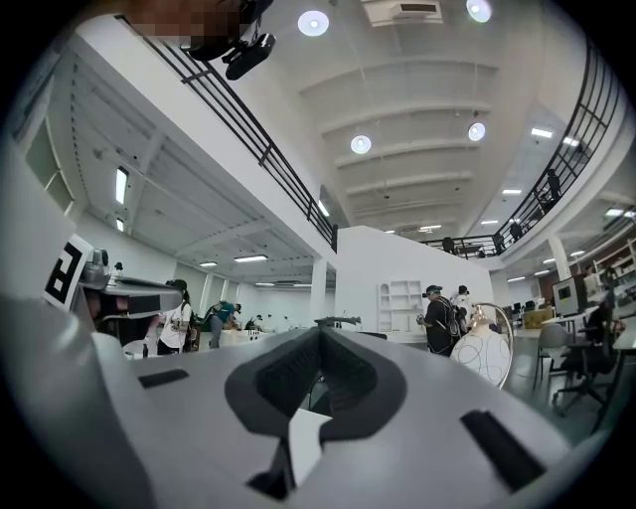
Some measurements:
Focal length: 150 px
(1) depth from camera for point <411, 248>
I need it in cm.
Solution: Approximately 357 cm.
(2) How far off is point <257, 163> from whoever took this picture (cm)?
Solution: Point <257, 163> sits about 197 cm away.
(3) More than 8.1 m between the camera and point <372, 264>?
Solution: no
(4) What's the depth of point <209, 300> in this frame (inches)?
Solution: I'd say 234 in.
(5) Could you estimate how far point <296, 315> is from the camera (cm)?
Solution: About 694 cm from the camera.
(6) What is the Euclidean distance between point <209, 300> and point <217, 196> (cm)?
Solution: About 614 cm apart.
